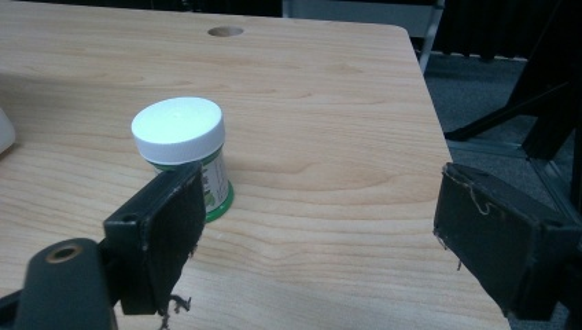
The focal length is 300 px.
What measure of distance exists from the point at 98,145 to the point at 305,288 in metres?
0.177

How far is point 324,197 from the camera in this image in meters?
0.175

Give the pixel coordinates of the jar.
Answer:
(184,156)

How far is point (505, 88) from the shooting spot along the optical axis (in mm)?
1638

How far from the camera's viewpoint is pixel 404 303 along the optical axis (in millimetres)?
128

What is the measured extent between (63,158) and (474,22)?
2.221 m

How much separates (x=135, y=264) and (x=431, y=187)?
0.170 metres

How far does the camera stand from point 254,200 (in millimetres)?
173

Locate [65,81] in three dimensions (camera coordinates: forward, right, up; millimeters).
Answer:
(288, -219, 81)

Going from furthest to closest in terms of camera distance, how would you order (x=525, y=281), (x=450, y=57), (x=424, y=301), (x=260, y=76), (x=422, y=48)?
(x=450, y=57), (x=422, y=48), (x=260, y=76), (x=424, y=301), (x=525, y=281)

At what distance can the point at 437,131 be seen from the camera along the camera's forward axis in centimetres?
23.3

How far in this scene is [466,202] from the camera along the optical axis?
0.266 feet

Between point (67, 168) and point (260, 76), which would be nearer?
point (67, 168)

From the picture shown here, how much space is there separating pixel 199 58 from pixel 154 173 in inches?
7.71

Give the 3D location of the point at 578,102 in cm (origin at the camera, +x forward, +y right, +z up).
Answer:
(100.1, 97.1, 21.0)

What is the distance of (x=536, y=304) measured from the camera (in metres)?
0.064

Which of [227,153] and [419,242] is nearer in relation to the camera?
[419,242]

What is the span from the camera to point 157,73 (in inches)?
12.02
